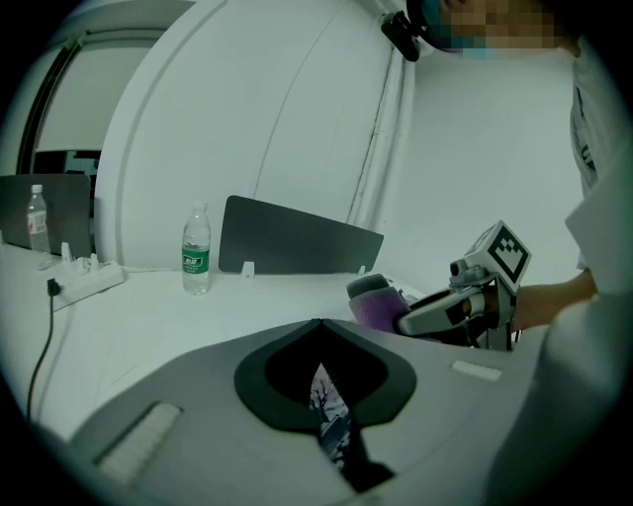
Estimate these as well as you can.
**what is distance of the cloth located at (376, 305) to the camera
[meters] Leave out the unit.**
0.157

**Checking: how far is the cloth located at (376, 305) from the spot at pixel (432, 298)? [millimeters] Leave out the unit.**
99

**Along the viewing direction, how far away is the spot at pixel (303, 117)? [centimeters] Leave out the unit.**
49.0

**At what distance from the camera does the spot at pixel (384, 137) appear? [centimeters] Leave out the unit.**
64.8

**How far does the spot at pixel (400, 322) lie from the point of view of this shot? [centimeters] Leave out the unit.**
14.4

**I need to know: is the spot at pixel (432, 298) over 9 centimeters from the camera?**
yes

